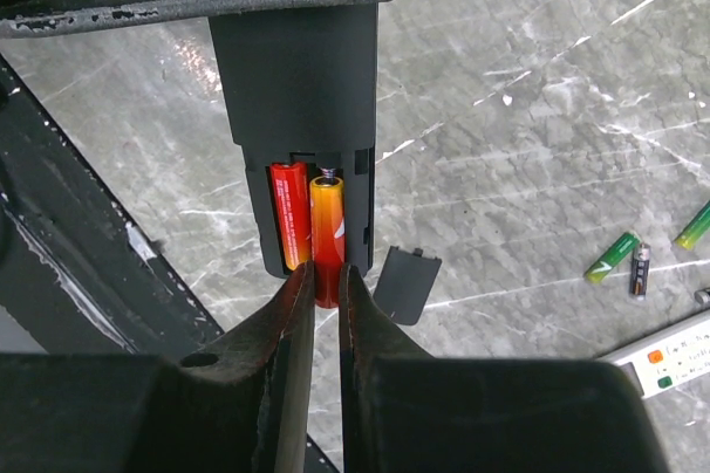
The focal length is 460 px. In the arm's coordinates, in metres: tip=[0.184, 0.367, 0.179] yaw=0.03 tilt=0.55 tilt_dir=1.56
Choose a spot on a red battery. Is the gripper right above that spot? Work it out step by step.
Red battery: pixel (288, 224)
Where the gripper would land: (327, 272)
Gap right in the image ≈ -0.010 m
Gap up in the image ≈ 0.018 m
Image right, in the arm's axes = (cos(yaw), sin(yaw)) = (cos(0.03), sin(0.03)) = (1.000, 0.030)
Image up, in the arm's axes = (-sin(yaw), cos(yaw)) = (-0.030, 1.000)
Move = gap right × image right + gap up × image up = -0.010 × (1.000, 0.030) + 0.018 × (-0.030, 1.000) = (-0.011, 0.018) m
Goal = tip + move = (0.184, 0.367) + (-0.011, 0.018) = (0.173, 0.385) m
Length of the move = √((-0.011)² + 0.018²) = 0.021 m
Lined up (within 0.02 m)? 0.021 ≥ 0.02, so no
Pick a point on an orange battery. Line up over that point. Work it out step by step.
Orange battery: pixel (327, 224)
Where the gripper would land: (327, 272)
Gap right in the image ≈ 0.001 m
Gap up in the image ≈ 0.019 m
Image right, in the arm's axes = (cos(yaw), sin(yaw)) = (cos(0.03), sin(0.03)) = (1.000, 0.030)
Image up, in the arm's axes = (-sin(yaw), cos(yaw)) = (-0.030, 1.000)
Move = gap right × image right + gap up × image up = 0.001 × (1.000, 0.030) + 0.019 × (-0.030, 1.000) = (0.000, 0.019) m
Goal = tip + move = (0.184, 0.367) + (0.000, 0.019) = (0.184, 0.386) m
Length of the move = √(0.000² + 0.019²) = 0.019 m
Lined up before the move (within 0.02 m)? 0.019 < 0.02, so yes
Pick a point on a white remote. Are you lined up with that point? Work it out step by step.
White remote: pixel (663, 355)
Where the gripper would land: (327, 272)
Gap right in the image ≈ 0.242 m
Gap up in the image ≈ -0.141 m
Image right, in the arm's axes = (cos(yaw), sin(yaw)) = (cos(0.03), sin(0.03)) = (1.000, 0.030)
Image up, in the arm's axes = (-sin(yaw), cos(yaw)) = (-0.030, 1.000)
Move = gap right × image right + gap up × image up = 0.242 × (1.000, 0.030) + (-0.141) × (-0.030, 1.000) = (0.246, -0.134) m
Goal = tip + move = (0.184, 0.367) + (0.246, -0.134) = (0.430, 0.233) m
Length of the move = √(0.246² + (-0.134)²) = 0.280 m
Lined up (within 0.02 m)? 0.280 ≥ 0.02, so no
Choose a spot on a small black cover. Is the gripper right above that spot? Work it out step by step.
Small black cover: pixel (405, 285)
Where the gripper would land: (327, 272)
Gap right in the image ≈ 0.051 m
Gap up in the image ≈ -0.090 m
Image right, in the arm's axes = (cos(yaw), sin(yaw)) = (cos(0.03), sin(0.03)) = (1.000, 0.030)
Image up, in the arm's axes = (-sin(yaw), cos(yaw)) = (-0.030, 1.000)
Move = gap right × image right + gap up × image up = 0.051 × (1.000, 0.030) + (-0.090) × (-0.030, 1.000) = (0.054, -0.088) m
Goal = tip + move = (0.184, 0.367) + (0.054, -0.088) = (0.238, 0.279) m
Length of the move = √(0.054² + (-0.088)²) = 0.103 m
Lined up (within 0.02 m)? 0.103 ≥ 0.02, so no
